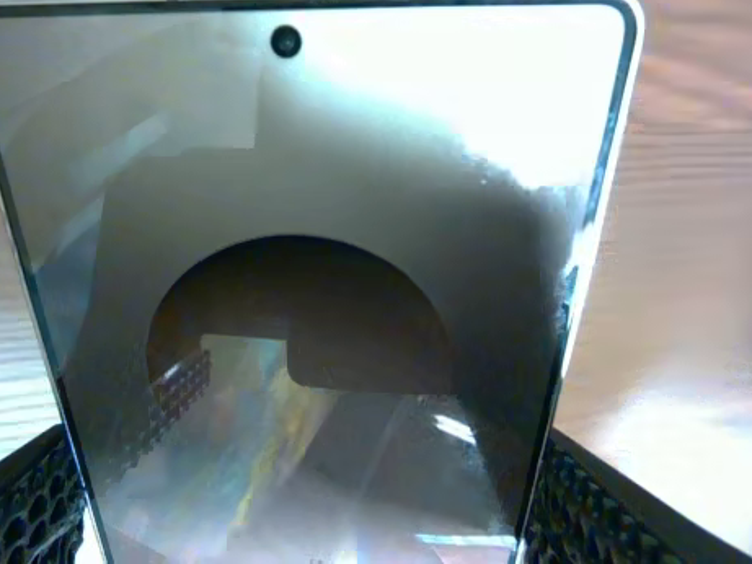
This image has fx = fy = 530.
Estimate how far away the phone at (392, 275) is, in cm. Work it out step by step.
Actual size ≈ 8.1 cm
Edge pixels: (25, 281), (591, 273)
Size in pixels = √((591 - 25)² + (281 - 273)²) = 566 px
Depth = focal length × actual size / size in pixels = 530 × 8.1 / 566 = 7.6 cm
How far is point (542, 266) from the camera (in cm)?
7.4
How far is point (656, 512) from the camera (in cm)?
6.6
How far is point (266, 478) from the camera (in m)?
0.093
